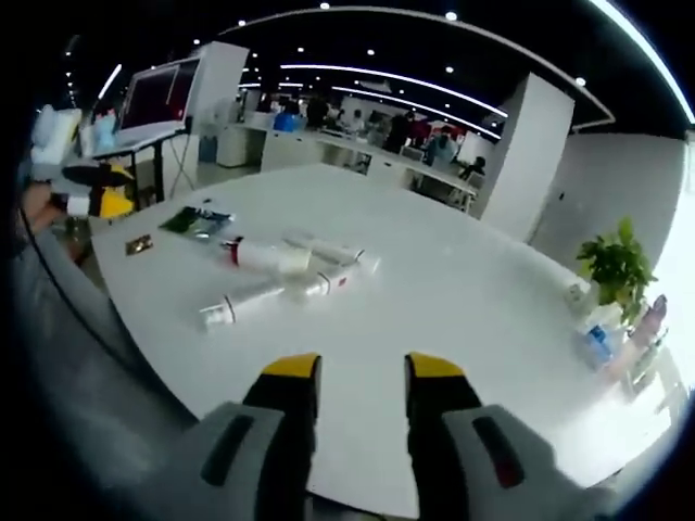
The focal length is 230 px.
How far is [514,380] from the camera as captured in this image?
257 mm

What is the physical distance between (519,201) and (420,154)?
6.477 ft

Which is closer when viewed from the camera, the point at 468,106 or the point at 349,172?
the point at 349,172

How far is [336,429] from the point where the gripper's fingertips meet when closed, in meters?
0.13

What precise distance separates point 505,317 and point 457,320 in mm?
143

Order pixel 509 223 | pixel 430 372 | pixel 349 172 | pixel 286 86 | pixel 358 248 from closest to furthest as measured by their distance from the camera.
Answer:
1. pixel 430 372
2. pixel 358 248
3. pixel 349 172
4. pixel 509 223
5. pixel 286 86

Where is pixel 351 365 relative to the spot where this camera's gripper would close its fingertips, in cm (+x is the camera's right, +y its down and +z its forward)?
(-2.1, 7.4, 11.7)

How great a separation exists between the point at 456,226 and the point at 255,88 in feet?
19.27

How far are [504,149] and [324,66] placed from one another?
180.07 inches

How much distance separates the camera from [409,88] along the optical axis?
4259mm

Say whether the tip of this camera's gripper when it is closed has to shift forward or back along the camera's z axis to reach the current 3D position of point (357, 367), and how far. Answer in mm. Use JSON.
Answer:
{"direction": "forward", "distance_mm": 117}

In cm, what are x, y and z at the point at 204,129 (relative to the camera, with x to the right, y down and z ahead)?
(-296.8, -241.0, 311.9)

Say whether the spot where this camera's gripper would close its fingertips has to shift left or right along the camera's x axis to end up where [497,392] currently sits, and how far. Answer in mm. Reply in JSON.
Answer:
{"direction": "right", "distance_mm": 187}

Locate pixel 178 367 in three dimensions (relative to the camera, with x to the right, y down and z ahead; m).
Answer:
(-0.197, 0.123, 0.166)

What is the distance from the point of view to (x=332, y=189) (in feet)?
2.64

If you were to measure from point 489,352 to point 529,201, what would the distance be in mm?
2566

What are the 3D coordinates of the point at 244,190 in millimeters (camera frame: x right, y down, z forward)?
(-349, -198, 614)

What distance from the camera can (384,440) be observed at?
0.560 ft

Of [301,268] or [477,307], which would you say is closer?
[301,268]

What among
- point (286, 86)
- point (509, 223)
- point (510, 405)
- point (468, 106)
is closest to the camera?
point (510, 405)

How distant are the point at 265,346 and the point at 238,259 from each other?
0.16 m

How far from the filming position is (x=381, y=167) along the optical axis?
2366 mm

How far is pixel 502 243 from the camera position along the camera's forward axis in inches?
32.85

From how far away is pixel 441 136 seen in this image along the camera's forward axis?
3.56 metres

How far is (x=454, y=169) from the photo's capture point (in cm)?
328.2

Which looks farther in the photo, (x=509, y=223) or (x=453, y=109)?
(x=453, y=109)

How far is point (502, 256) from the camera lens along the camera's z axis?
2.304ft
